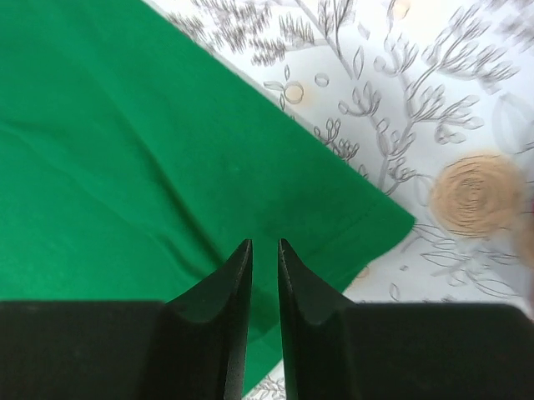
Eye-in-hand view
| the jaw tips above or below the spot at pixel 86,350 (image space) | above |
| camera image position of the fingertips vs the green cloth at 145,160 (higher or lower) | lower |
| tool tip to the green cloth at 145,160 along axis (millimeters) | 48 |
